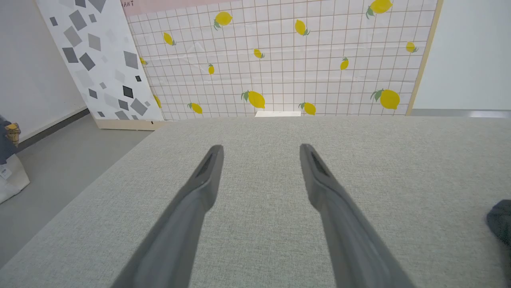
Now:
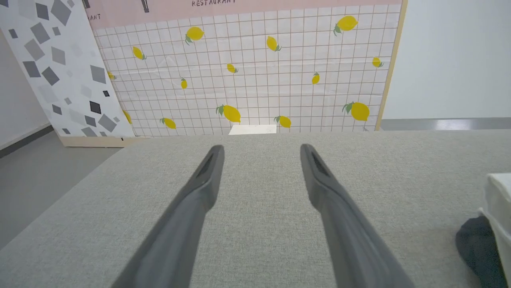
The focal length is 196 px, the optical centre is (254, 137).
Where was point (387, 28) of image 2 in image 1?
[423, 10]
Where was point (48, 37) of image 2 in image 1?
[85, 24]
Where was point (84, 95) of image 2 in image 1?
[117, 80]
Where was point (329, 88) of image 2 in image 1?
[358, 74]
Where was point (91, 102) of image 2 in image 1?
[124, 87]
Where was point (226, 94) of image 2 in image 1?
[251, 80]
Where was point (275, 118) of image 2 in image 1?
[300, 105]
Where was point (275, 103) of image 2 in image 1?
[301, 89]
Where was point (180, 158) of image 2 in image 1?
[215, 135]
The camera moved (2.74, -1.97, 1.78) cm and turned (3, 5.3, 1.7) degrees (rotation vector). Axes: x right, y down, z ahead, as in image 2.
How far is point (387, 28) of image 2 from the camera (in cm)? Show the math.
Same point in image 1: (423, 10)
Lens distortion: too large to triangulate
Depth ≈ 72.6 cm
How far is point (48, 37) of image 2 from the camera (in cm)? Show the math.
Same point in image 1: (85, 24)
Lens distortion: too large to triangulate
Depth ≈ 88.0 cm
